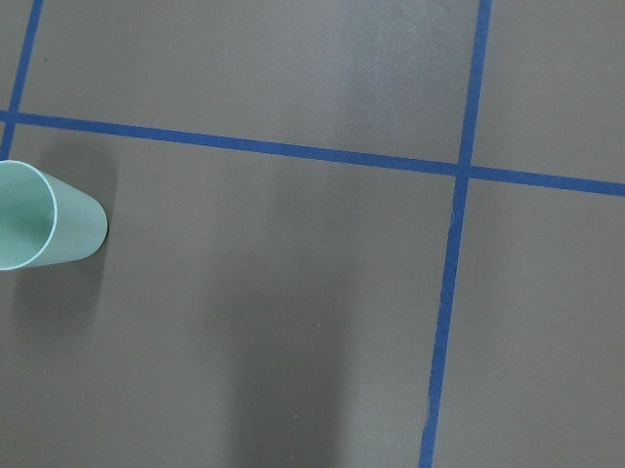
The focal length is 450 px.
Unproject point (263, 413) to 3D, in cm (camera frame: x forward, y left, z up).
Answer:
(37.2, 4.1, -15.0)

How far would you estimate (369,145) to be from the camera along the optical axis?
0.383m

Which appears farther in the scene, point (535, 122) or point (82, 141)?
point (82, 141)

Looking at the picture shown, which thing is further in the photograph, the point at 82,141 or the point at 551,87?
the point at 82,141

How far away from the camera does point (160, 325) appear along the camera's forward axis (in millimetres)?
385

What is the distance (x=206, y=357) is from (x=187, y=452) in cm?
8.0

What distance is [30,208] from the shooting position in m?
0.374

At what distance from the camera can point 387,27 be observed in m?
0.390

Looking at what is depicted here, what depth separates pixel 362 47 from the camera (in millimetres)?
390

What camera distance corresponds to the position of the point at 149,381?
38.1 centimetres

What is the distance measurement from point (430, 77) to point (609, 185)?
17.1cm

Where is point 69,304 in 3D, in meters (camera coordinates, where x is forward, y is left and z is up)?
(0.392, 0.212, -0.063)

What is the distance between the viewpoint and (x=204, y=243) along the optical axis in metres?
0.388

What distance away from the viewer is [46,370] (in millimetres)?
389

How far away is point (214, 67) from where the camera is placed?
39.9 cm

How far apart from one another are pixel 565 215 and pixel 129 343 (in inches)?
14.93

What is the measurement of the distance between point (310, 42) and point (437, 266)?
0.223m

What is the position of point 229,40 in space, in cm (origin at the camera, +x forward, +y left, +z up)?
(40.0, 7.3, 17.1)

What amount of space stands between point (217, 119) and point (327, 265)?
0.526 ft

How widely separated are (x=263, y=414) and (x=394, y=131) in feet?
0.859

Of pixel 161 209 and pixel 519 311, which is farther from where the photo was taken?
pixel 161 209
